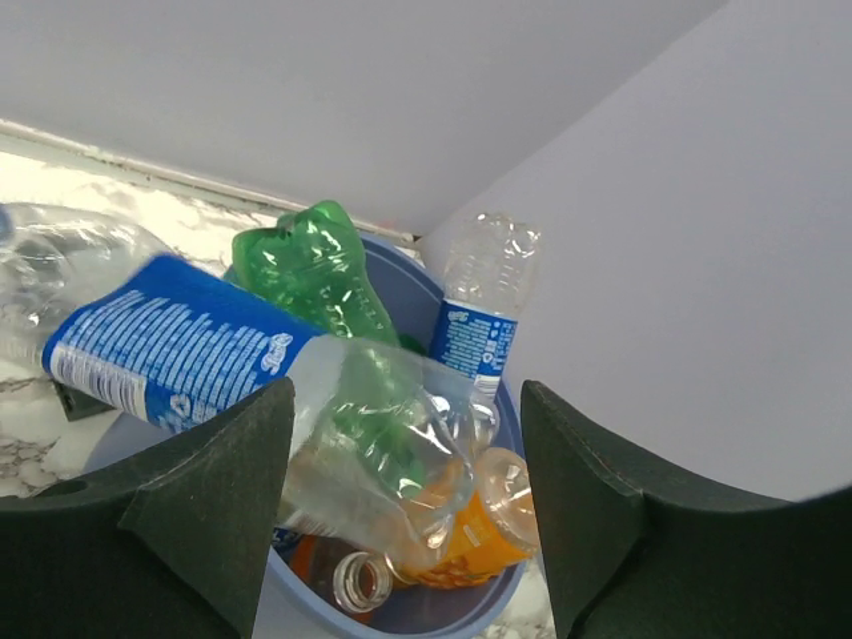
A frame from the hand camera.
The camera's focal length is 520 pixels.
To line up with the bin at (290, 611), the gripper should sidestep left.
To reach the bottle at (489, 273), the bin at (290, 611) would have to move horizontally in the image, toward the right.
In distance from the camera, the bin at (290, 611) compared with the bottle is closer.
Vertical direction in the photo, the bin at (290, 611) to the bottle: up.
